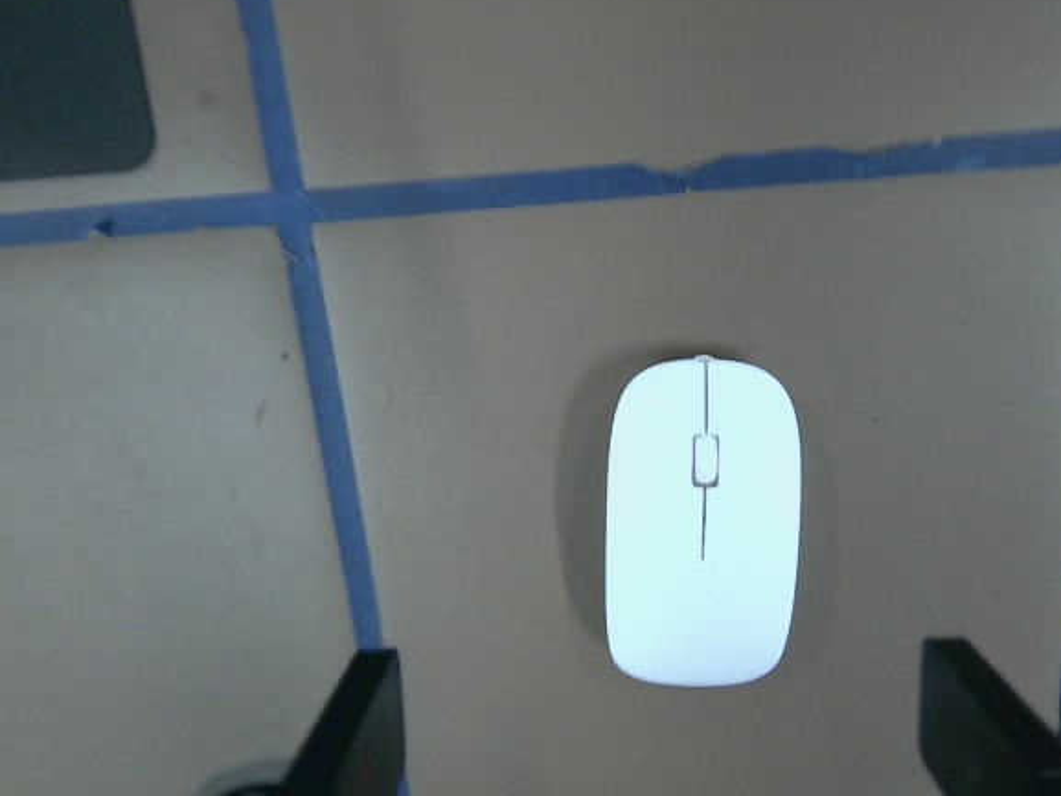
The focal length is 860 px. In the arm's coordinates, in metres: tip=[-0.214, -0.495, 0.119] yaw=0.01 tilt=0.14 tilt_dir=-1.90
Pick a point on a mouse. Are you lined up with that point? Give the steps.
Mouse: at (703, 523)
Going straight down, the gripper lands at: (647, 473)
Offset right in the image ≈ 0.016 m
Offset up in the image ≈ -0.015 m
Image right, in the arm's axes = (cos(yaw), sin(yaw)) = (cos(0.01), sin(0.01)) = (1.000, 0.010)
Image up, in the arm's axes = (-sin(yaw), cos(yaw)) = (-0.010, 1.000)
Move = offset right × image right + offset up × image up = 0.016 × (1.000, 0.010) + (-0.015) × (-0.010, 1.000) = (0.016, -0.015) m
Goal = tip + move = (-0.214, -0.495) + (0.016, -0.015) = (-0.198, -0.510) m
Distance to move = √(0.016² + (-0.015)²) = 0.022 m
Lined up (within 0.02 m)? 0.022 ≥ 0.02, so no
